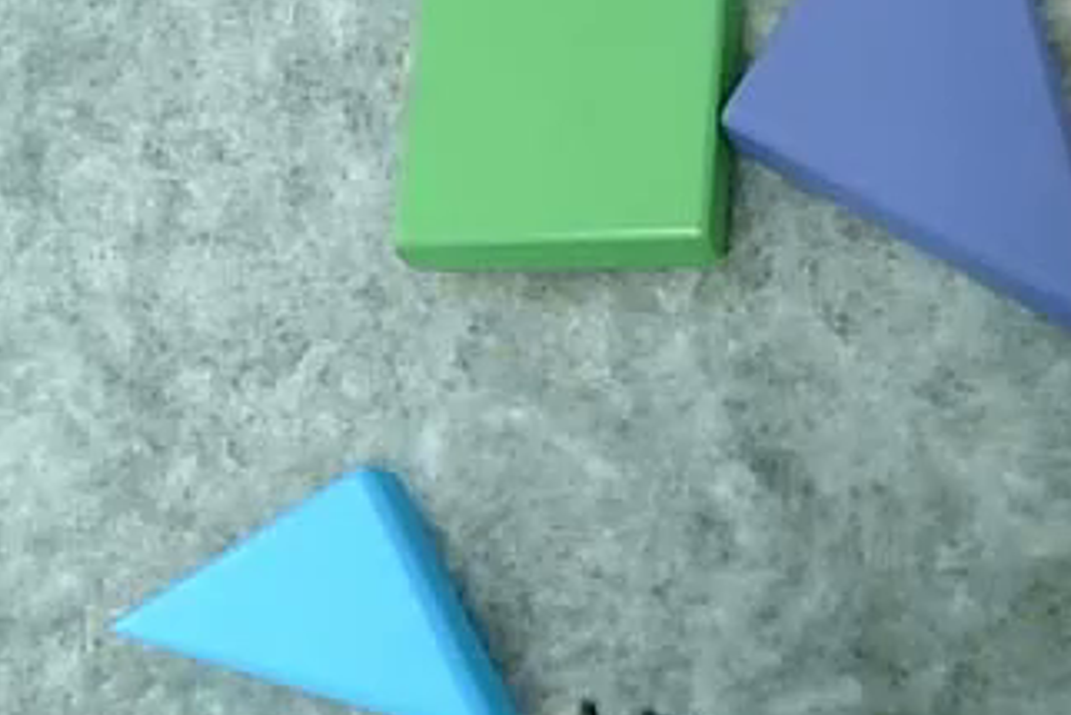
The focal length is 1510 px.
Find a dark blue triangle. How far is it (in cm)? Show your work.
Position in the image: (939, 61)
Endpoints: (733, 144), (1051, 49)
Size in pixels = √((1051 - 733)² + (144 - 49)²) = 332 px
Actual size ≈ 3.3 cm
Distance = focal length × actual size / size in pixels = 1510 × 3.3 / 332 = 15.0 cm
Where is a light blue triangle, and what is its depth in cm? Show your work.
Position in the image: (327, 606)
Endpoints: (313, 692), (381, 466)
Size in pixels = √((381 - 313)² + (692 - 466)²) = 236 px
Actual size ≈ 2.4 cm
Distance = focal length × actual size / size in pixels = 1510 × 2.4 / 236 = 15.4 cm
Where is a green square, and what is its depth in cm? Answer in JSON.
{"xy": [573, 101], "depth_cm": 16.1}
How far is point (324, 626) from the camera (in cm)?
15.3
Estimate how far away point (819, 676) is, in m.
0.149
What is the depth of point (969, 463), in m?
0.151
